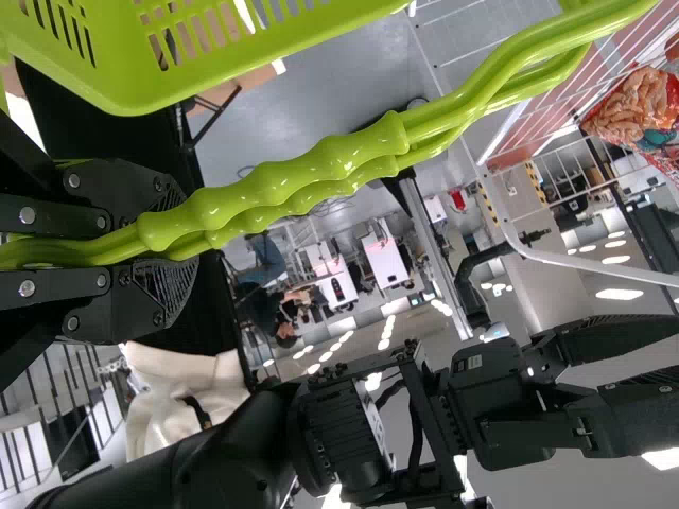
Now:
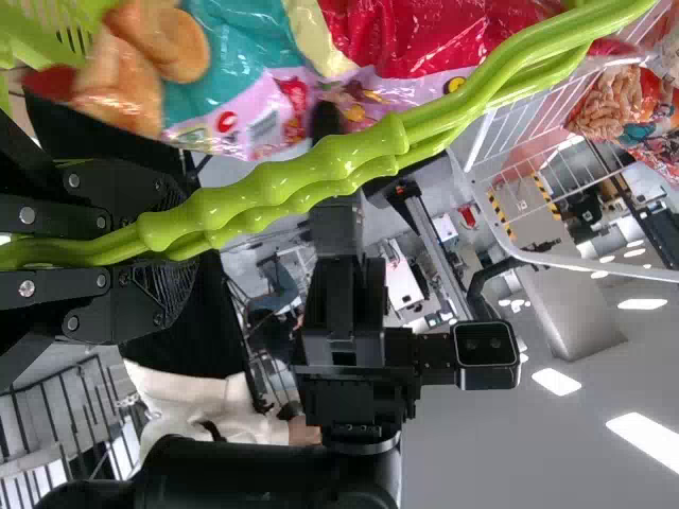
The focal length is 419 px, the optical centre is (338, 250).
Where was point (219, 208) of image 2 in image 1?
moved
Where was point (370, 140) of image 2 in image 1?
moved
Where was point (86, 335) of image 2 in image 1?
on the gripper
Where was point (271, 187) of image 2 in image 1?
moved
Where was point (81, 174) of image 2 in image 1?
on the gripper
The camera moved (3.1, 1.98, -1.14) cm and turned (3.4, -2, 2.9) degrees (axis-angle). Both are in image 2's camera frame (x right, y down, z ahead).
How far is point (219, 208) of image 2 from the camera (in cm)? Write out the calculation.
Same point in image 1: it moved, so can't triangulate
Depth by eye: about 13.8 cm
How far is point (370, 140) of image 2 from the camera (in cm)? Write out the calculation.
Same point in image 1: it moved, so can't triangulate
Depth by eye: about 13.8 cm
